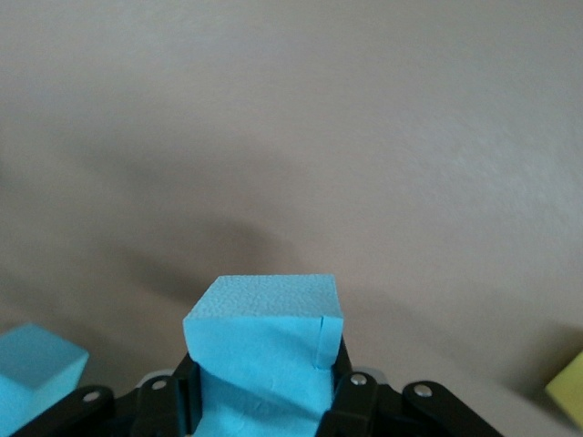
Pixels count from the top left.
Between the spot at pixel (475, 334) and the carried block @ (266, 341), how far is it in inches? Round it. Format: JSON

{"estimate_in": 8}

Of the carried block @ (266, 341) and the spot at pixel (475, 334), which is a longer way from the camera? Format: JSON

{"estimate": "spot at pixel (475, 334)"}

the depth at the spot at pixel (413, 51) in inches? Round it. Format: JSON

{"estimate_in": 9}

